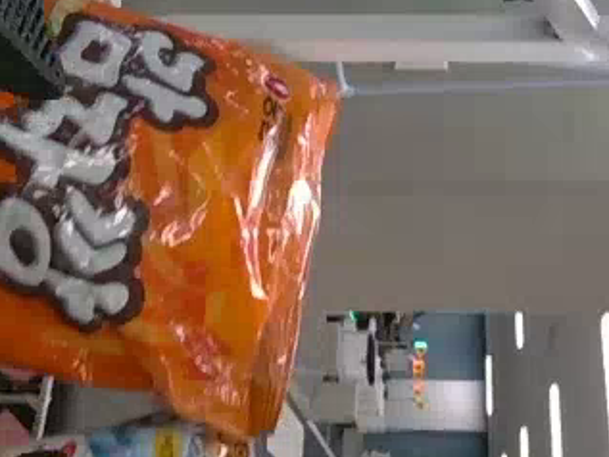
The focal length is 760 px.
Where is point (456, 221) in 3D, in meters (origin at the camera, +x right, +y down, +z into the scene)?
(0.350, -0.015, 1.730)

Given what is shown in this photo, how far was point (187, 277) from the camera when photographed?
9.92 inches

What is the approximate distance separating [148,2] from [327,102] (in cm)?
170.3

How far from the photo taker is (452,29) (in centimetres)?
32.8

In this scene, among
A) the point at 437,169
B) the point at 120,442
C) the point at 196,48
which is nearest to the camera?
the point at 120,442

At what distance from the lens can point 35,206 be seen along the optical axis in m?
0.245

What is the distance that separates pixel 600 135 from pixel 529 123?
149mm

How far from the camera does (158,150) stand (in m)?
0.263

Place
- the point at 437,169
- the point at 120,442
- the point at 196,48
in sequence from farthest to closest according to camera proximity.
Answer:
the point at 437,169 → the point at 196,48 → the point at 120,442

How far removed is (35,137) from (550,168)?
143.5 centimetres

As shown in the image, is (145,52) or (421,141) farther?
(421,141)

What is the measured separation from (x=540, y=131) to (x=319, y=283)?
0.779 meters

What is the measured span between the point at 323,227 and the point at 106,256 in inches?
61.87

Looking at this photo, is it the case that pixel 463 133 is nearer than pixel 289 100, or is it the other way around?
pixel 289 100

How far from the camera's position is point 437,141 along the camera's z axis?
161.8cm

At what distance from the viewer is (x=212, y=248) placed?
25.7cm

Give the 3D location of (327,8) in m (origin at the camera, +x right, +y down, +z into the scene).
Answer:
(0.057, -0.518, 1.816)

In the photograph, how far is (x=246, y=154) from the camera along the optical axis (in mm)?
275

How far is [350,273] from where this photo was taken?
2021mm

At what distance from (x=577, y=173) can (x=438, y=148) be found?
0.956 feet

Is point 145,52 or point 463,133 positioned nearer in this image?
point 145,52

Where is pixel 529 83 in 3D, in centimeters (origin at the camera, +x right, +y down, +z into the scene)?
(45.1, -29.1, 150.7)

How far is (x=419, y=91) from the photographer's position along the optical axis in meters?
1.611
